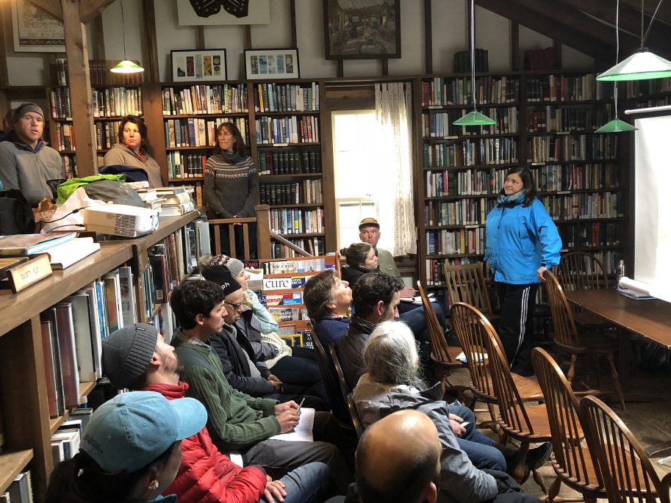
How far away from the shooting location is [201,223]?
4.36 metres

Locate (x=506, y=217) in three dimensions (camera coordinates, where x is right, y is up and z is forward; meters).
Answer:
(1.33, 0.26, 4.95)

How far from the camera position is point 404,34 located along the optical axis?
627cm

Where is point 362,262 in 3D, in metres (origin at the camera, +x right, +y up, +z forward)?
(0.19, -0.08, 4.53)

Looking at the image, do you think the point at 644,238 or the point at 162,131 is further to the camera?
the point at 162,131

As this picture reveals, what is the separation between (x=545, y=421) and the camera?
2883mm

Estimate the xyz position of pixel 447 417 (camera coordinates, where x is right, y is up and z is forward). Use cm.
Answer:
(37, -55, 212)

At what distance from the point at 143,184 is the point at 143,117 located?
2903 mm

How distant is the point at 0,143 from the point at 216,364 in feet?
6.97

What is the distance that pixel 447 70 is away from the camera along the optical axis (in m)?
6.34

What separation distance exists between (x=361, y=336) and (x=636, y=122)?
8.29 ft

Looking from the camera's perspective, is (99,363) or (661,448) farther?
(661,448)

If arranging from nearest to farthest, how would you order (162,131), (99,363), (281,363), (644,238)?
1. (99,363)
2. (281,363)
3. (644,238)
4. (162,131)

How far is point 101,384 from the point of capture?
1.91m

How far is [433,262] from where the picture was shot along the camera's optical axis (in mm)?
6349

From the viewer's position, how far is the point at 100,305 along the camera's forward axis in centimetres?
189

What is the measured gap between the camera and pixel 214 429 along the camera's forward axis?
2200 millimetres

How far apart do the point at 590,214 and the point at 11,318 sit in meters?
6.05

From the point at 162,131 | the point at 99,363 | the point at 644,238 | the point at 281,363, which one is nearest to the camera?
the point at 99,363

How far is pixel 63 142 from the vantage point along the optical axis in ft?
19.6

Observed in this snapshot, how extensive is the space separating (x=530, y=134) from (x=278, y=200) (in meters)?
2.57

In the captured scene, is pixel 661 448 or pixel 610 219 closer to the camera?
pixel 661 448

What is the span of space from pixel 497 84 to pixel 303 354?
3.83 m
